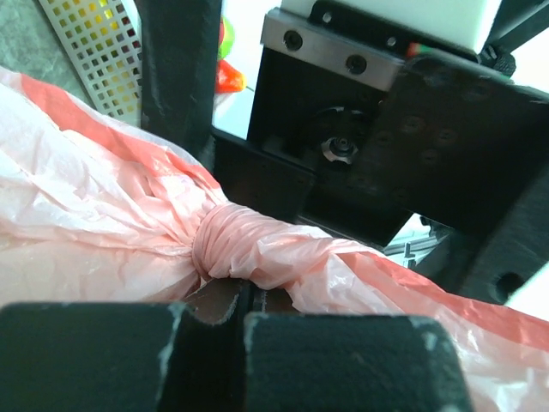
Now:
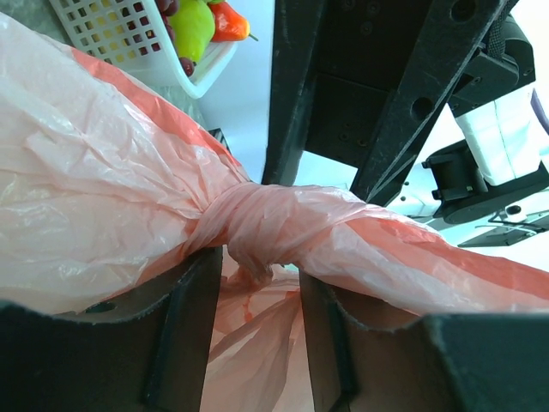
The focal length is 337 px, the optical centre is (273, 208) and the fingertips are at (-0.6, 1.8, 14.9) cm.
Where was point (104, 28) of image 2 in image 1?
[117, 85]
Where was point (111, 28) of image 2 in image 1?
[124, 84]
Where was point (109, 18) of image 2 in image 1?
[122, 76]
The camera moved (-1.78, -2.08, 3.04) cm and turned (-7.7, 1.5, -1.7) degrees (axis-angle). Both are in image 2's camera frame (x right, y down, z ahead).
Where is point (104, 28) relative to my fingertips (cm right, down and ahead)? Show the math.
Match in image 1: (117, 85)
Lens distortion: small
With the camera's turn undone = (117, 85) rotated by (7.7, -1.5, 1.7) degrees = (101, 23)
Shift in y = 23 - 28 = -5 px, too small to triangulate
Depth by eye ≈ 28.9 cm
Right of the camera ≈ -14.7 cm
Down from the camera ≈ -15.6 cm
Offset = (right, down, depth) - fingertips = (-14.7, -15.6, 28.9) - (-0.6, 1.8, 14.9) = (-14.1, -17.4, 14.0) cm
If I closed now, would that point be between the fingertips? no
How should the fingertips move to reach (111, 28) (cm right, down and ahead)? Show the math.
Match in image 1: (124, 84)
Lens distortion: small
With the camera's turn undone = (124, 84) rotated by (7.7, -1.5, 1.7) degrees = (108, 23)
Shift in y = 23 - 28 = -5 px, too small to triangulate
Depth by eye ≈ 28.8 cm
Right of the camera ≈ -14.0 cm
Down from the camera ≈ -15.6 cm
Offset = (right, down, depth) - fingertips = (-14.0, -15.6, 28.8) - (-0.6, 1.8, 14.9) = (-13.4, -17.4, 13.9) cm
If I closed now, would that point be between the fingertips? no
